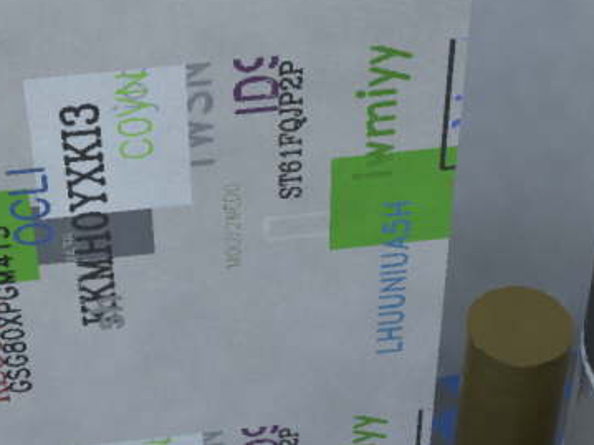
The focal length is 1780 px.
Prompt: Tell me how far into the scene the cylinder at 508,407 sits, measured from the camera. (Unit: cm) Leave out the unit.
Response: 46.6

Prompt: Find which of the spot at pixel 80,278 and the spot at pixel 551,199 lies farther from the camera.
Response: spot at pixel 551,199

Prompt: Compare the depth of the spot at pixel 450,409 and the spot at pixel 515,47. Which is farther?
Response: spot at pixel 450,409

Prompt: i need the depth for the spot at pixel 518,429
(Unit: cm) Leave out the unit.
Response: 47.2

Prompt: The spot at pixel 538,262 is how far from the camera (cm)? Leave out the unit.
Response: 51.9

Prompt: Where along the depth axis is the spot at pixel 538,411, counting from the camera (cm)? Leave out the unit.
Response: 46.8

